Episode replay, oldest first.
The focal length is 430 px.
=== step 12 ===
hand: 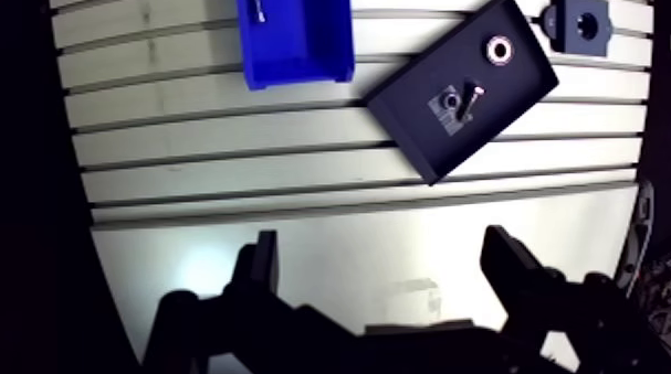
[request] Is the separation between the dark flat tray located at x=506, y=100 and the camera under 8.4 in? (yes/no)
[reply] no
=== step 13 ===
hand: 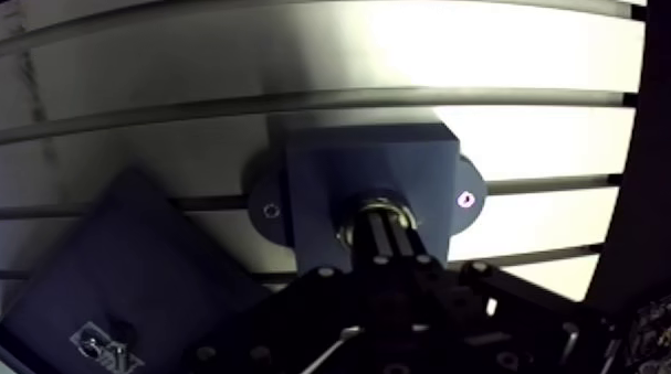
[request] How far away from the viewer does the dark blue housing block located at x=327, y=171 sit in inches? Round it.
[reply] around 7 in
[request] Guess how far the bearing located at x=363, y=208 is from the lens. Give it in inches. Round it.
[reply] around 7 in
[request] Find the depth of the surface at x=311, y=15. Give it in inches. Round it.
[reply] around 7 in
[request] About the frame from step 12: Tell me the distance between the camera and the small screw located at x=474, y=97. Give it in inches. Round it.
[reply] around 18 in
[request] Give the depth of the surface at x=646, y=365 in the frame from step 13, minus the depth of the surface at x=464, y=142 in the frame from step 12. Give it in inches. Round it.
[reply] 41 in
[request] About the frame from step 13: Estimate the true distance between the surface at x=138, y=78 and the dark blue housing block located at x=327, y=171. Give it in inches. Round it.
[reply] around 4 in
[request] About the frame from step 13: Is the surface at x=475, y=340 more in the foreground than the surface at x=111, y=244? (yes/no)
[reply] yes
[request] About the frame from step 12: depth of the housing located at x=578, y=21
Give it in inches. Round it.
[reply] around 18 in
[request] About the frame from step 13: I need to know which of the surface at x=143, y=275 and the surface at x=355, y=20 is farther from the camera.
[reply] the surface at x=143, y=275
